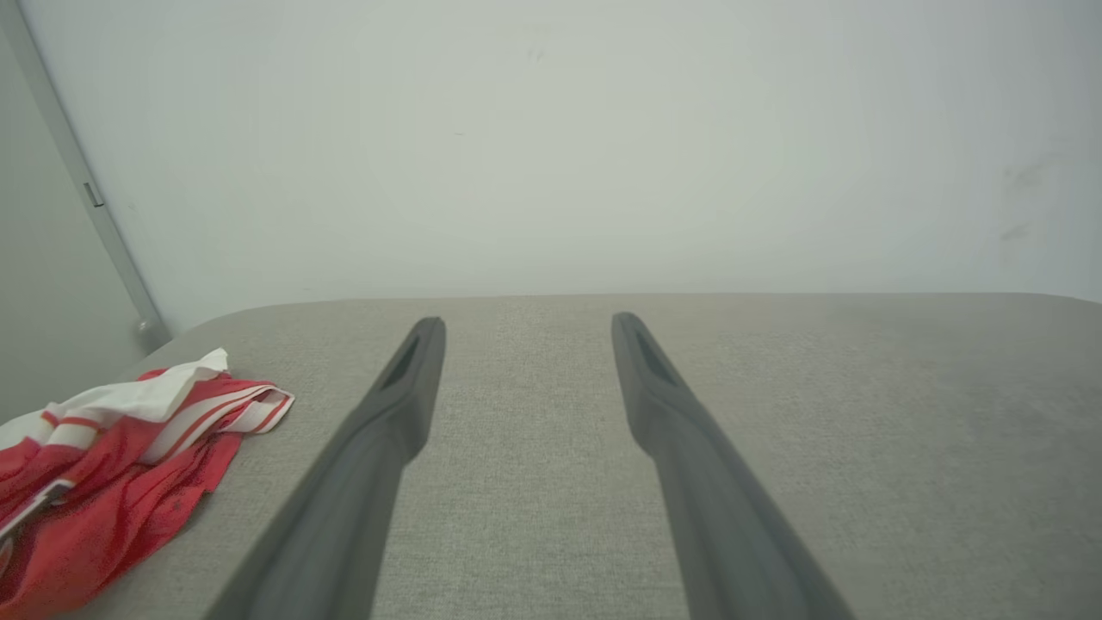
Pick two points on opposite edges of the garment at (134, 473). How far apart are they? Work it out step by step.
Actual size ≈ 9.1 cm
Opposite edges: (104, 385), (160, 546)
Size in the image = √((160 - 104)² + (546 - 385)²) = 170 px
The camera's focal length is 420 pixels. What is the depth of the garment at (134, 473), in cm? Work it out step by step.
Depth = focal length · actual size / size in the image = 420 · 9.1 / 170 = 22.5 cm
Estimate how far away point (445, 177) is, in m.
0.602
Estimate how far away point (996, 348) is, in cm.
35.7
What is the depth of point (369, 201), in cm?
61.9
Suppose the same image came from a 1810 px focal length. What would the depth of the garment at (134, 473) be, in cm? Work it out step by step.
Depth = focal length · actual size / size in the image = 1810 · 9.1 / 170 = 96.9 cm
